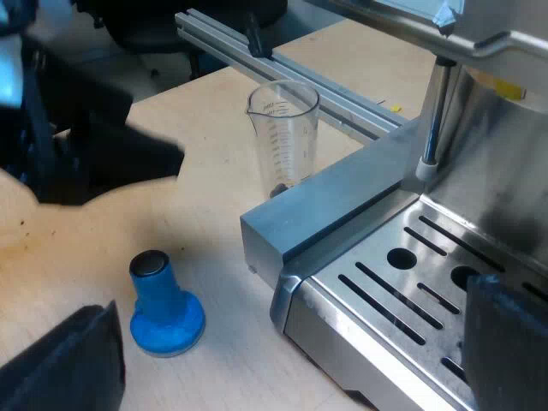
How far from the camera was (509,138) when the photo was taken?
0.305 metres

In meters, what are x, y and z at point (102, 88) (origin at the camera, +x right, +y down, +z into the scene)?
(-0.118, -0.083, 0.346)

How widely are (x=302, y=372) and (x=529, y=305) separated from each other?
27.1 centimetres

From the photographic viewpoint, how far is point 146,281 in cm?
32.1

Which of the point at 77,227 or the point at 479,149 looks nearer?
the point at 479,149

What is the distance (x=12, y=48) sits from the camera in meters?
0.261

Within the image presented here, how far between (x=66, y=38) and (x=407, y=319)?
2.473 m

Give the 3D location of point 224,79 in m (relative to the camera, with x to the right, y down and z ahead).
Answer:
(-0.069, -0.164, 0.632)

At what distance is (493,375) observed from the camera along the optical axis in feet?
0.317

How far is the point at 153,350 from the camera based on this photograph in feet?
1.151

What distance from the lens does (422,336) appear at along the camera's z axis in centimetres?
29.6

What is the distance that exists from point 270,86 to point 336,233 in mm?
124

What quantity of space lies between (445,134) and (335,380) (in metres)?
0.171

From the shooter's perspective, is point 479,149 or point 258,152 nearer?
point 479,149

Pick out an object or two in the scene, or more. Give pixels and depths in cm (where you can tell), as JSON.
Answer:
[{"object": "machine", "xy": [342, 201], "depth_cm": 38.8}, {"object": "glass", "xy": [284, 137]}]

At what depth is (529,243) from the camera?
328 millimetres

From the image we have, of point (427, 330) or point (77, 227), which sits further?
point (77, 227)

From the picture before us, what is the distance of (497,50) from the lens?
161 millimetres
